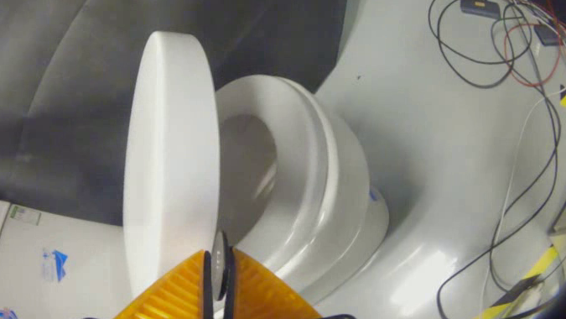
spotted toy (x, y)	not visible
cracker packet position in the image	not in this picture
toilet pixel	column 294, row 189
